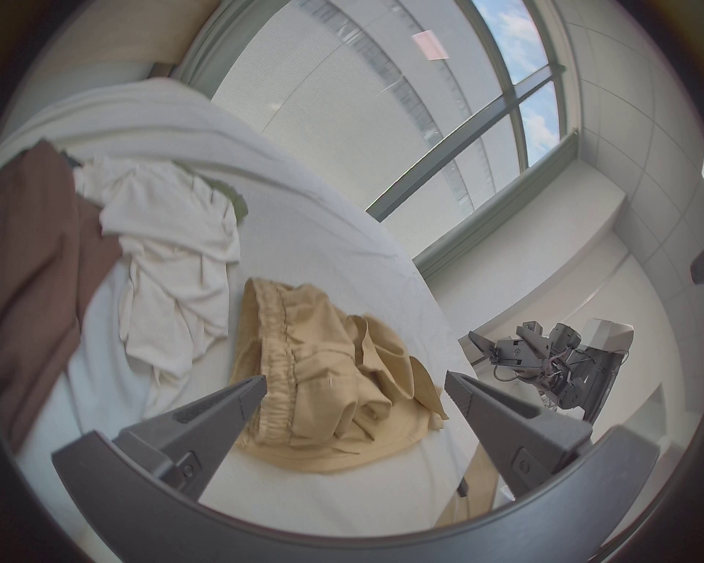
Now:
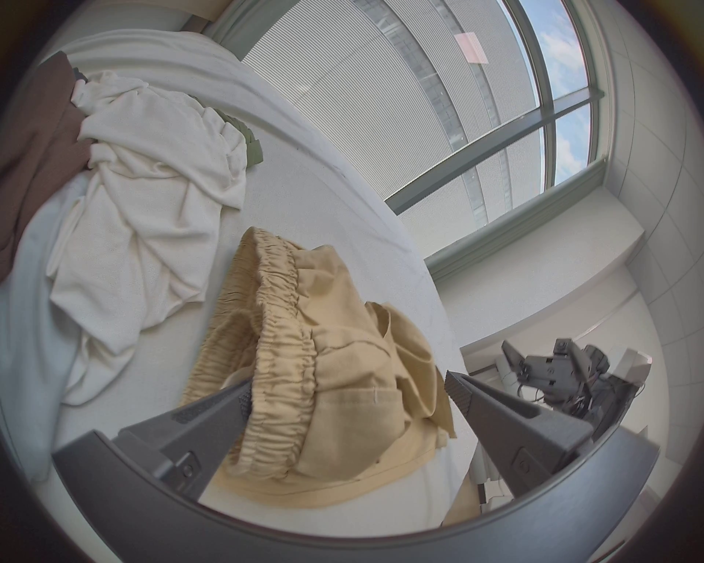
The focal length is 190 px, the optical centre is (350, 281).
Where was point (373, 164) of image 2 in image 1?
[350, 177]
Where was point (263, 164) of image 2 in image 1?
[249, 214]
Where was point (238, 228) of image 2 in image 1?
[240, 277]
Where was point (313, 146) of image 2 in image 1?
[290, 176]
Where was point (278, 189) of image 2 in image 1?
[265, 233]
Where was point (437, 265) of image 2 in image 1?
[428, 262]
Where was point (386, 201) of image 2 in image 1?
[369, 210]
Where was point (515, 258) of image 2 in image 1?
[502, 244]
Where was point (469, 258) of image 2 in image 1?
[457, 251]
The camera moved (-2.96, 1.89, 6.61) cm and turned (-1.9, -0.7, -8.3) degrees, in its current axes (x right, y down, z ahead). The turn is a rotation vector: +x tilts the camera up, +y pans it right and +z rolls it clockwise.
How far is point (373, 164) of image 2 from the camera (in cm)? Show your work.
Same point in image 1: (350, 177)
Lens distortion: too large to triangulate
Estimated depth ≈ 114.4 cm
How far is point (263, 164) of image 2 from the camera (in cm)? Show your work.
Same point in image 1: (249, 214)
Lens distortion: too large to triangulate
Estimated depth ≈ 26.4 cm
